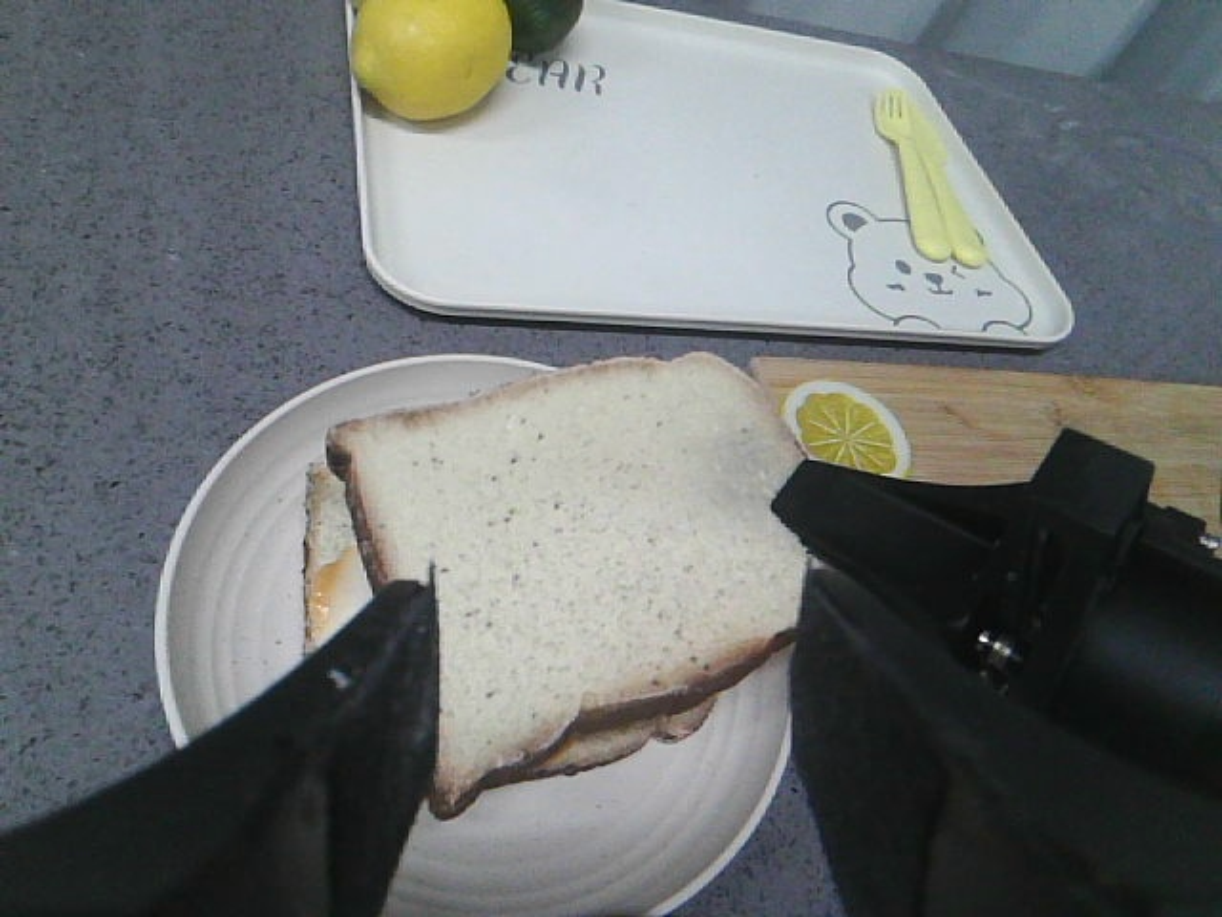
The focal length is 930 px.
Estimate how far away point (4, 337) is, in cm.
32.6
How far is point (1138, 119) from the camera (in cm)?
72.2
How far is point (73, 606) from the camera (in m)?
0.278
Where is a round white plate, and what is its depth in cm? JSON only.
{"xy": [631, 835], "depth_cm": 28.4}
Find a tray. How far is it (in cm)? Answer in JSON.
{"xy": [680, 170], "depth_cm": 50.1}
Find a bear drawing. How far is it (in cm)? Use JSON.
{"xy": [898, 281], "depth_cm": 49.6}
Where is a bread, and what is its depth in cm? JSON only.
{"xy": [583, 507], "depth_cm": 26.5}
